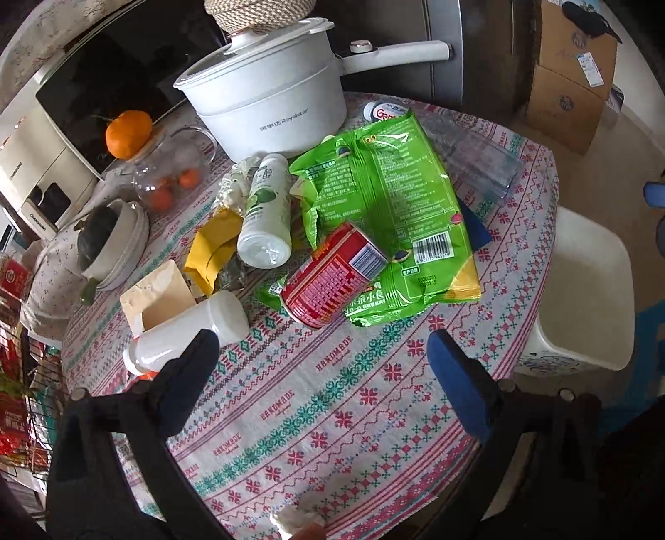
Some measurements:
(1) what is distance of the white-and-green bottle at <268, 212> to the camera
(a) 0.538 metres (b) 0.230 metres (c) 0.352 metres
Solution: (b) 0.230 metres
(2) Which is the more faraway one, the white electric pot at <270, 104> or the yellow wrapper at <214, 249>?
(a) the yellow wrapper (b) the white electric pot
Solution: (b) the white electric pot
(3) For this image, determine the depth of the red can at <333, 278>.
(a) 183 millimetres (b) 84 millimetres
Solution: (a) 183 millimetres
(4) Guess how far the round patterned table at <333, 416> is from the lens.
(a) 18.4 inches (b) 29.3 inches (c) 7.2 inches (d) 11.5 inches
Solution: (c) 7.2 inches
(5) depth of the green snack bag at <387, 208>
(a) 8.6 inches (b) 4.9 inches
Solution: (a) 8.6 inches
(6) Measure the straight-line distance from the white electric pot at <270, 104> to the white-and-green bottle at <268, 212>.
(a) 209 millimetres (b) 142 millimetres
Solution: (b) 142 millimetres
